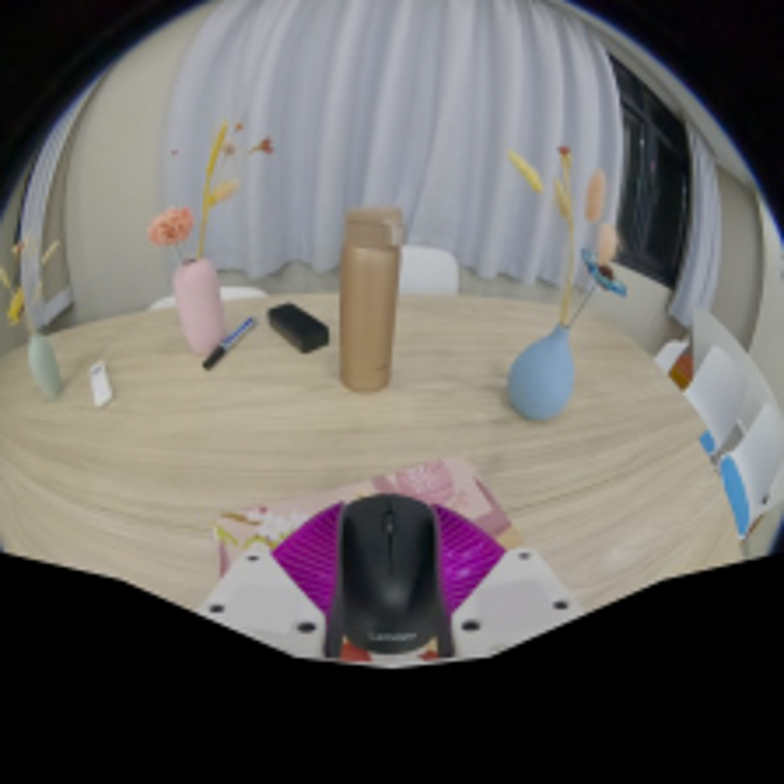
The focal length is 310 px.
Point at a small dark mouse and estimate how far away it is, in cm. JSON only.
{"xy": [386, 593], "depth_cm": 10.2}
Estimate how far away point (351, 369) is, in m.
0.358
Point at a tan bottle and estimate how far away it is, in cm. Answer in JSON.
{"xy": [372, 236], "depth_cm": 25.6}
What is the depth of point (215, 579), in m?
0.183
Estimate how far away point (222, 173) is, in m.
0.630
